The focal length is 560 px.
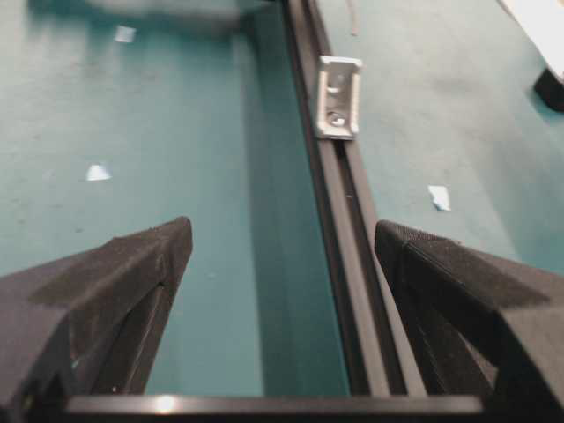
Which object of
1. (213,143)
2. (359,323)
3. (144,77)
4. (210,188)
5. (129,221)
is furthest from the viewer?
(144,77)

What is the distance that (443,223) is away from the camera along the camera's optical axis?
291mm

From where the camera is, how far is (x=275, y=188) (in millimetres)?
286

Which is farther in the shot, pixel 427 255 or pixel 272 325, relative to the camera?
pixel 272 325

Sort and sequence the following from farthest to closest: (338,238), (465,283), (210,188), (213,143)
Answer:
(213,143), (210,188), (338,238), (465,283)

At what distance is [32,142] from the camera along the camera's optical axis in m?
0.278

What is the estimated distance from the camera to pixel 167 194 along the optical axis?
27.0 cm

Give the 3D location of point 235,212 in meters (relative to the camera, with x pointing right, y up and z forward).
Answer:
(-0.018, -0.003, 0.270)

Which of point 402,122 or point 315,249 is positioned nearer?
point 315,249

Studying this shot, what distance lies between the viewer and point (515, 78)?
404mm

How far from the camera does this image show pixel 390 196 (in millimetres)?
298

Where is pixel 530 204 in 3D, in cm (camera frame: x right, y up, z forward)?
(14.5, 0.2, 31.4)

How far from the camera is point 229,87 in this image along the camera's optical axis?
1.101ft

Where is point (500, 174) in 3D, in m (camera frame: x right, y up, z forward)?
(0.133, 0.019, 0.327)

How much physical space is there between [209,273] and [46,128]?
0.120m

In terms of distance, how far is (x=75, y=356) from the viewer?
0.295ft

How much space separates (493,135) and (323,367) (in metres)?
0.207

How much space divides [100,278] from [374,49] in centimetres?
33.4

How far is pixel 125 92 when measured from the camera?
315 millimetres

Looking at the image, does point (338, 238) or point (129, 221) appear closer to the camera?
point (338, 238)

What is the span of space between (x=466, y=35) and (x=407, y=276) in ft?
1.145

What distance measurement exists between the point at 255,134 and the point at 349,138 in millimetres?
67

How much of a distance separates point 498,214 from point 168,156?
17.9 centimetres
